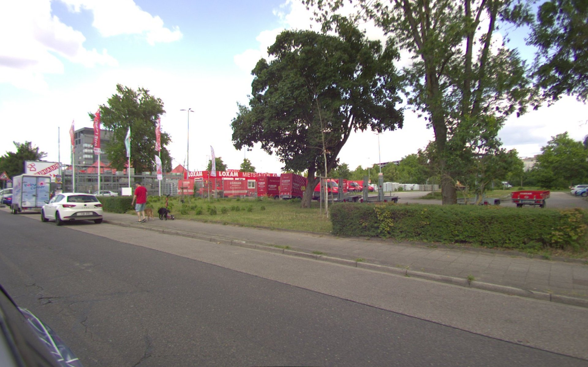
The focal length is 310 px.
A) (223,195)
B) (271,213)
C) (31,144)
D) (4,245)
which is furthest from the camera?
(31,144)

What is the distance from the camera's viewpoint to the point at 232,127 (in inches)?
774

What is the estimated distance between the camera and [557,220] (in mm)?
6092

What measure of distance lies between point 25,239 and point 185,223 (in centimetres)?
556

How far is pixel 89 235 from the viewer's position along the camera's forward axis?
434 inches

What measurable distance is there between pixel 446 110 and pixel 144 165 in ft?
197

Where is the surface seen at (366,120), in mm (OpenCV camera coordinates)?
(5518, -4335, 21990)

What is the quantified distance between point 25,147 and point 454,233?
70.7m

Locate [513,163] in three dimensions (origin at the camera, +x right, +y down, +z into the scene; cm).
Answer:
(705, -59, 961)

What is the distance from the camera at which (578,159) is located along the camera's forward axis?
62282 mm

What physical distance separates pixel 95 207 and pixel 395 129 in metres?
16.7

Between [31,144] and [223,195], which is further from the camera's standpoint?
[31,144]

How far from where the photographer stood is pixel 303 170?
18846 millimetres

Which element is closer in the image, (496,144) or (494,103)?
(496,144)

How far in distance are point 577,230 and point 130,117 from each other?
217 ft

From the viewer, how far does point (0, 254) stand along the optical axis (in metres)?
7.27

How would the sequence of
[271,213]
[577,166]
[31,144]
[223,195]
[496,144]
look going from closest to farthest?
[496,144], [271,213], [223,195], [31,144], [577,166]

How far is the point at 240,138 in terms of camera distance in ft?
60.9

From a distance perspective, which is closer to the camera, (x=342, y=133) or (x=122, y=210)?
(x=342, y=133)

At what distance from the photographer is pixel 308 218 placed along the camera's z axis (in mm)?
14711

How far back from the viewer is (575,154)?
246ft

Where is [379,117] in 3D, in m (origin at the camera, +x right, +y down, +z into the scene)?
(5.73, -4.04, 19.50)

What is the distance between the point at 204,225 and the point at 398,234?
8.22 metres
